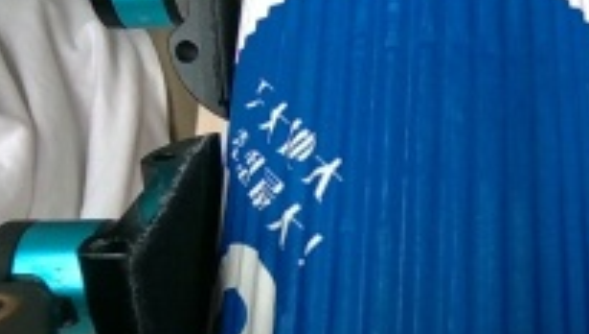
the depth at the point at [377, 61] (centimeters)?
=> about 7.6 cm
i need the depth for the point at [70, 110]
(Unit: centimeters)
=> about 33.1 cm
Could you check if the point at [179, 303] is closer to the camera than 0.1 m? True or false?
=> true
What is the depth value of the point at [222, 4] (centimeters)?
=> about 11.2 cm
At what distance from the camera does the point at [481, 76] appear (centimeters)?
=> about 7.3 cm
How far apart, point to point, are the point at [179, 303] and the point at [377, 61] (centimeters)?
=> about 4.0 cm
